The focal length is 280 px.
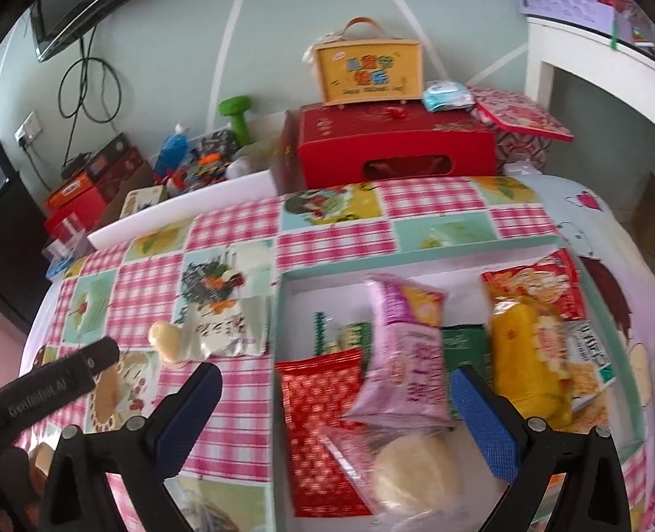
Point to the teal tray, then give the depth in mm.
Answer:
[280, 308], 224 mm

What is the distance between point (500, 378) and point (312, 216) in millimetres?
255

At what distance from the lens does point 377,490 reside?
0.112 metres

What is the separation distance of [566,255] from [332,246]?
238 millimetres

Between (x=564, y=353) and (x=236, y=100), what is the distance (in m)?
0.646

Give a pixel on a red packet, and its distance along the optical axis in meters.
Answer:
(323, 416), 0.159 meters

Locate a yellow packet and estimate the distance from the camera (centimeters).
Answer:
[526, 358], 11.2 centimeters

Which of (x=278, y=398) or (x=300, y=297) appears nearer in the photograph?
(x=278, y=398)

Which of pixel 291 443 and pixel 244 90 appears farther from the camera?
pixel 244 90

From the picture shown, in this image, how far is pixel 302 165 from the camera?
15.79 inches

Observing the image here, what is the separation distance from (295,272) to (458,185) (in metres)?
0.237

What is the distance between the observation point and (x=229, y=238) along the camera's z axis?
318mm

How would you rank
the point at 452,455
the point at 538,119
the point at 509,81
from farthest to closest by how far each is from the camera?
the point at 509,81, the point at 538,119, the point at 452,455

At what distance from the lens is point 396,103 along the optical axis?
0.481 m

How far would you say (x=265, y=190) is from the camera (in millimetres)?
372

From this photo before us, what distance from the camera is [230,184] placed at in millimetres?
362

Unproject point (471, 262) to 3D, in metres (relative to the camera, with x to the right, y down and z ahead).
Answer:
(0.137, -0.005, 0.239)

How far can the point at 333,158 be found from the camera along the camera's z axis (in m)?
0.399

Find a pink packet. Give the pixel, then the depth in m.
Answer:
[404, 363], 0.139 m

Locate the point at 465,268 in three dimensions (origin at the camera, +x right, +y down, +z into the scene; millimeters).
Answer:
(132, 1, 240)

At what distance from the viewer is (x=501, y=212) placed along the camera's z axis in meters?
0.279
